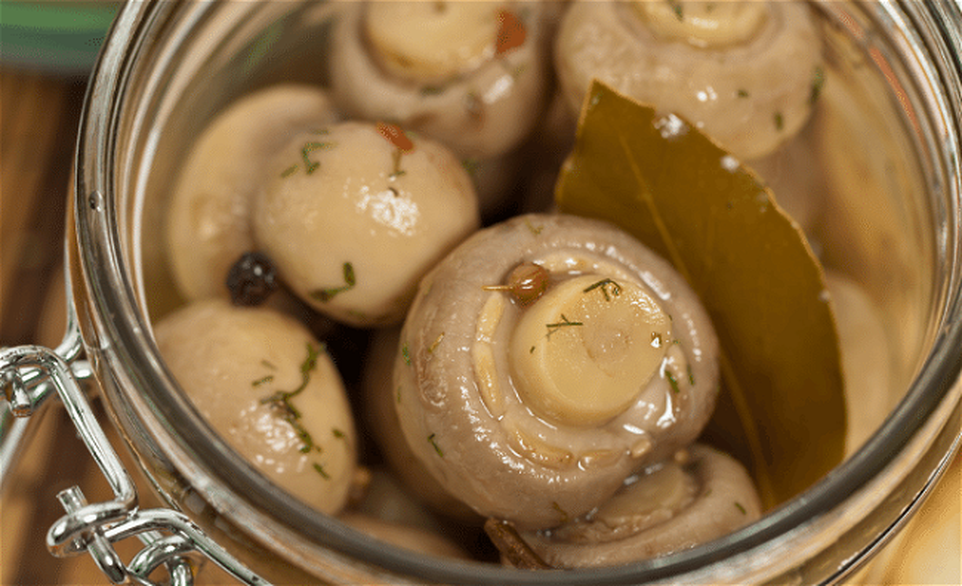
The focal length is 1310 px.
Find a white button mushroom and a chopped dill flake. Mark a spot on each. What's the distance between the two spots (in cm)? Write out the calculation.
White button mushroom: pixel (551, 369), depth ≈ 13.4 cm
Chopped dill flake: pixel (289, 407), depth ≈ 15.0 cm
Gap in the image plane ≈ 3.0 cm
Depth gap = 15.0 − 13.4 = 1.6 cm
Straight-line distance = √(gap in the image plane² + depth gap²) = √(3.0² + 1.6²) = 3.4 cm
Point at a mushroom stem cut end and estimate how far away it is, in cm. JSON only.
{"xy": [588, 349], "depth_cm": 13.6}
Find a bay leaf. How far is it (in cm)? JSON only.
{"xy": [727, 280], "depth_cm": 15.7}
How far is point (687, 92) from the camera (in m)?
0.16
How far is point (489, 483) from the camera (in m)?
0.14
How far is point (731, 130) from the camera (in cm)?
16.0
